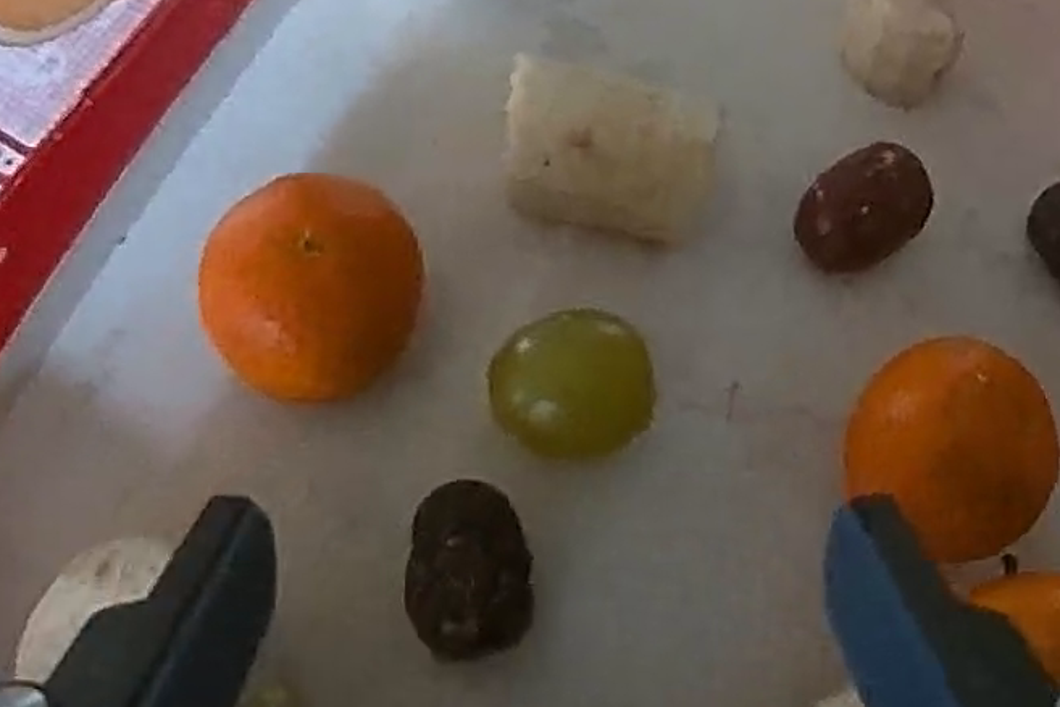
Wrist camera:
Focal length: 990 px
If the robot picked up the small dark brown date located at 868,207, it would carry it to the green fruit located at 573,389 by moving it to the left in the frame.
Along the image's vertical axis, the small dark brown date is displaced from the green fruit located at 573,389 in this direction: up.
